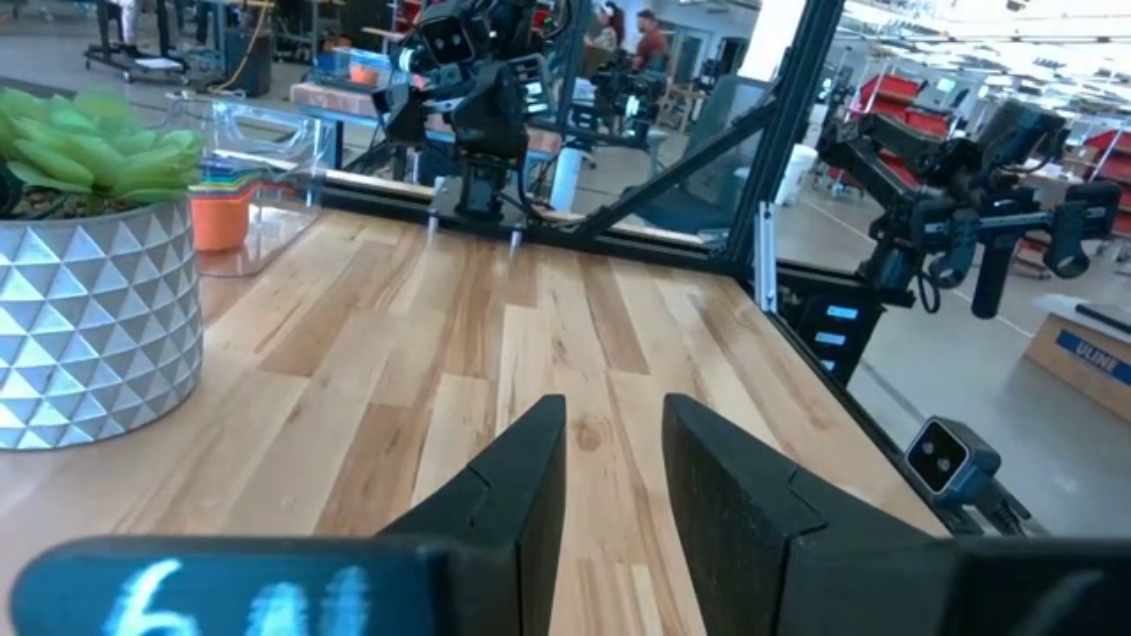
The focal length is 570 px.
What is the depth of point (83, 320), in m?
0.277
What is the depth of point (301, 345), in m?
0.437
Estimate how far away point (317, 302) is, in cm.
49.9
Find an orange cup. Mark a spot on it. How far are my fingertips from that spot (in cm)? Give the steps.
Where the fingertips would meet: pixel (622, 423), depth ≈ 11.0 cm
Orange cup: pixel (218, 211), depth ≈ 52.6 cm
Forward = object depth − fingertip depth = 52.6 − 11.0 = 41.6 cm
Right of the fingertips ≈ -33.5 cm
Down from the fingertips ≈ -12.3 cm
Total distance = √(forward² + right² + down²) = √(41.6² + (-33.5)² + (-12.3)²) = 54.8 cm
